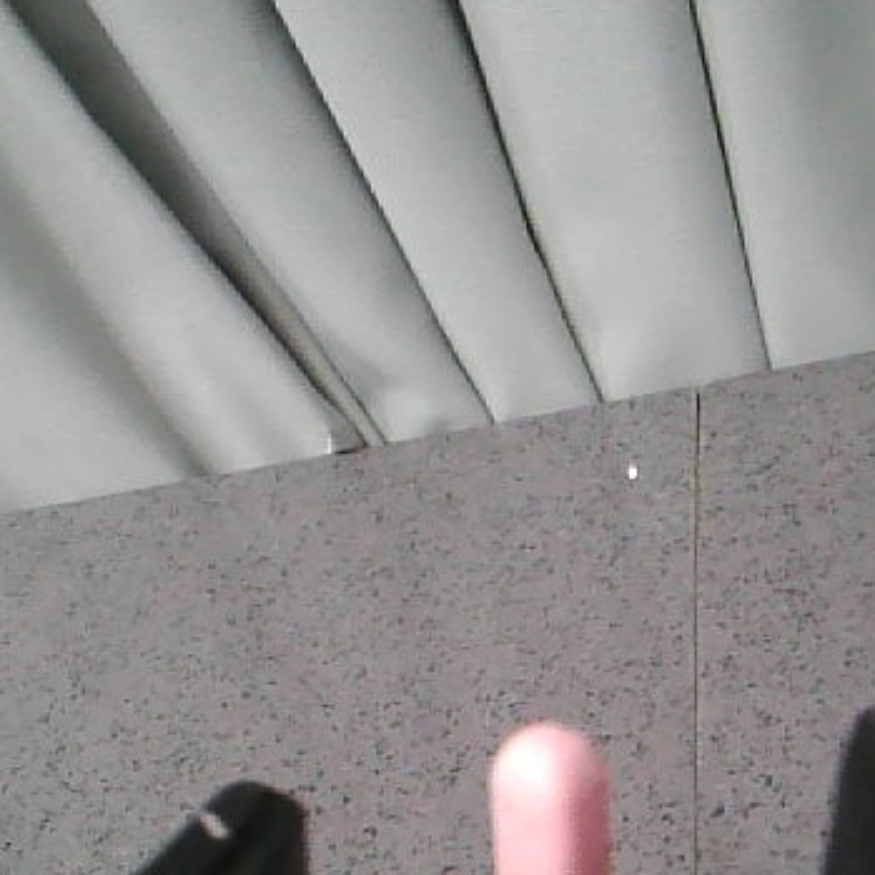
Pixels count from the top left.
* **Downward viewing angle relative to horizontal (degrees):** 32°
